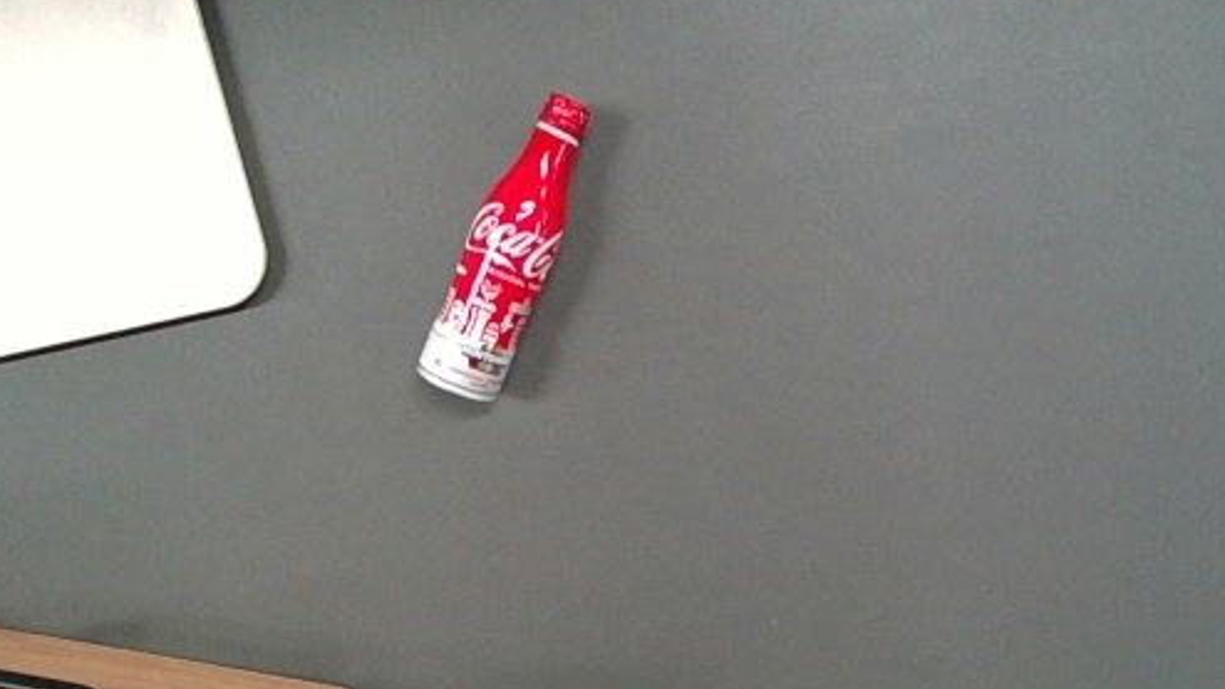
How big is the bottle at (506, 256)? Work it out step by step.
True size ≈ 18.5 cm
Opposite edges: (452, 393), (569, 100)
Apparent size = sqrt((569 - 452)^2 + (393 - 100)^2) = 315 px
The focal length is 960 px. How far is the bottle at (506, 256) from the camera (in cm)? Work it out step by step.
Distance from the camera = focal length * true size / apparent size = 960 * 18.5 / 315 = 56.4 cm
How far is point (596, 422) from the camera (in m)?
0.627
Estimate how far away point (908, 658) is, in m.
0.649
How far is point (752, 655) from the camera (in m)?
0.652
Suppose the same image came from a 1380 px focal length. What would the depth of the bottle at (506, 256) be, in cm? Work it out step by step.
Distance from the camera = focal length * true size / apparent size = 1380 * 18.5 / 315 = 81.0 cm
